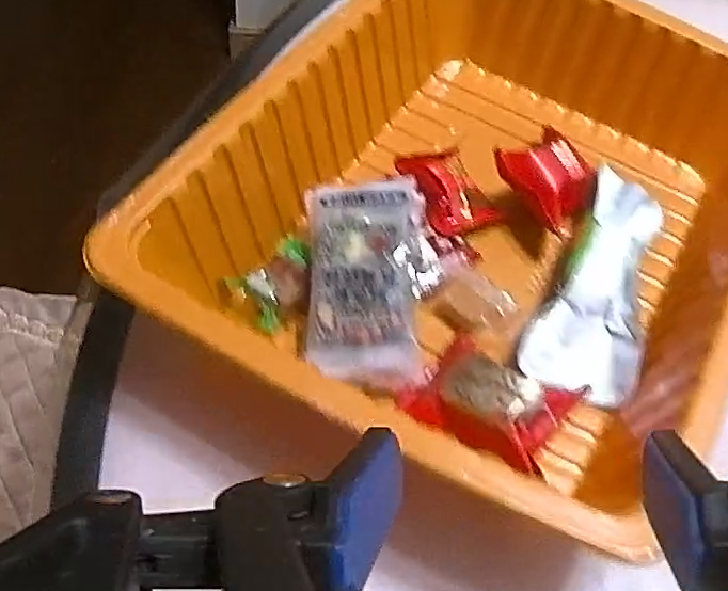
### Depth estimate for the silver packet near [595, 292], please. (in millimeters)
316

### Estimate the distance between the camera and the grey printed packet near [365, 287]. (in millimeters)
301

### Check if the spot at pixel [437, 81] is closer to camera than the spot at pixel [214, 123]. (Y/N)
N

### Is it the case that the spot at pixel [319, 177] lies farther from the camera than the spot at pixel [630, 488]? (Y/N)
Y

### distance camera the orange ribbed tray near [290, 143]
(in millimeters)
331

